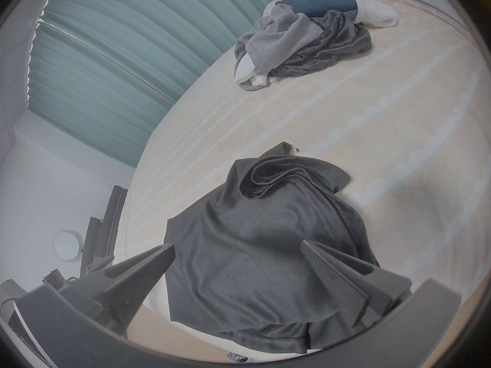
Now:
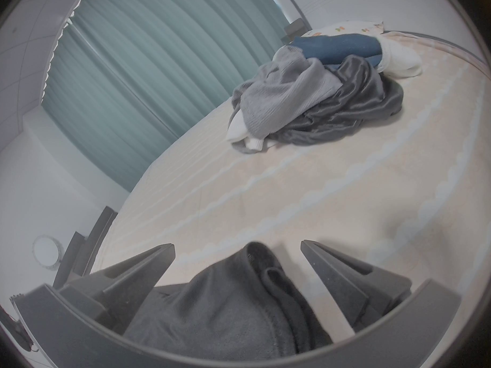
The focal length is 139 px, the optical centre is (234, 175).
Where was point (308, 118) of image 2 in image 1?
[299, 55]
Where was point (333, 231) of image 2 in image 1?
[323, 116]
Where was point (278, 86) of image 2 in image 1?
[275, 34]
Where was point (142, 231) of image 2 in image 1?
[166, 179]
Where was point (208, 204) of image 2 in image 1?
[228, 130]
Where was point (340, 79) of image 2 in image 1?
[322, 27]
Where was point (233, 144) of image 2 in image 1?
[241, 84]
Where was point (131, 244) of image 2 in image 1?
[156, 193]
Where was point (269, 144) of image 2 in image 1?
[271, 80]
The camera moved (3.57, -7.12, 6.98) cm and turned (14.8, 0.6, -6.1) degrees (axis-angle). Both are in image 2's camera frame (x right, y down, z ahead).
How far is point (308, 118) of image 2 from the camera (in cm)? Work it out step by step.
In image 1: (299, 55)
Lens distortion: too large to triangulate
Estimated depth ≈ 17.0 cm
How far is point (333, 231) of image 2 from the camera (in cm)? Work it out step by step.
In image 1: (323, 116)
Lens distortion: too large to triangulate
Estimated depth ≈ 10.1 cm
